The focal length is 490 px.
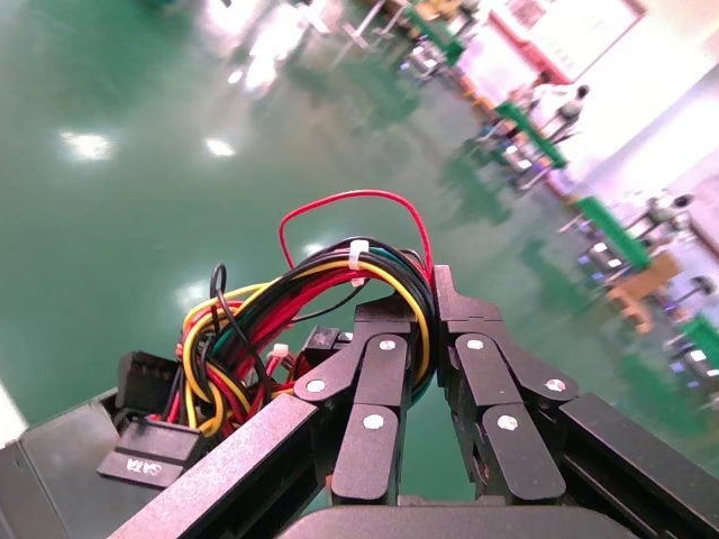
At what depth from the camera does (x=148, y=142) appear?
6.637 ft

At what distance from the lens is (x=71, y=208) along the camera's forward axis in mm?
1599

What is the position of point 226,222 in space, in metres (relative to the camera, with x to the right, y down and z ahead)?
(-0.527, -0.186, 1.997)

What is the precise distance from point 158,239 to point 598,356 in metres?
3.442

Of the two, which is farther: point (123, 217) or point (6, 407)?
point (123, 217)

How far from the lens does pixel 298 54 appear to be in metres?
3.729

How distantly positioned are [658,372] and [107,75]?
5.014 m

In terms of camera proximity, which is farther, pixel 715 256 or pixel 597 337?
pixel 715 256

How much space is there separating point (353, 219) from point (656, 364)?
3.832m

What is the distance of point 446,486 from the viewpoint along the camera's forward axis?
1774 millimetres

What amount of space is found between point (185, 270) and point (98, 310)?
339 mm

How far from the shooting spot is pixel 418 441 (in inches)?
72.48

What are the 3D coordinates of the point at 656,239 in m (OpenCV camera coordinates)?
(3.801, -0.381, 5.999)

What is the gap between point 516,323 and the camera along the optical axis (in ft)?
10.535

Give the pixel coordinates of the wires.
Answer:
(296,298)

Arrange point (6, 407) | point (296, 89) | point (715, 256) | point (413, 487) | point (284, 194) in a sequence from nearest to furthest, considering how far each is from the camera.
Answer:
point (6, 407)
point (413, 487)
point (284, 194)
point (296, 89)
point (715, 256)

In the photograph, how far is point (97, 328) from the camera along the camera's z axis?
139.6 centimetres

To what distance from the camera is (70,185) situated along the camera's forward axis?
1.659m
